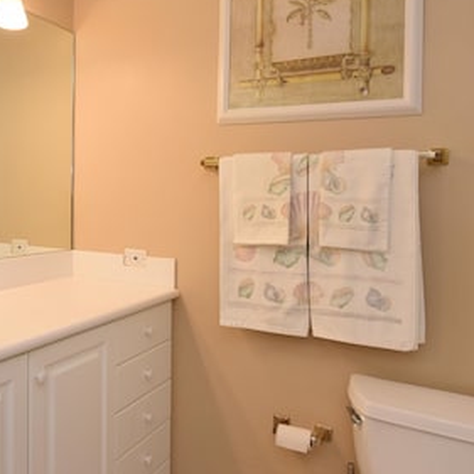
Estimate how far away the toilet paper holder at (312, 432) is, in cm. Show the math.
Opposite edges: (272, 426), (332, 440)
Physical size ≈ 20.1 cm
Apparent size = √((332 - 272)² + (440 - 426)²) = 62 px
Focal length ≈ 440 px
Distance from the camera = focal length × physical size / apparent size = 440 × 20.1 / 62 = 142.6 cm
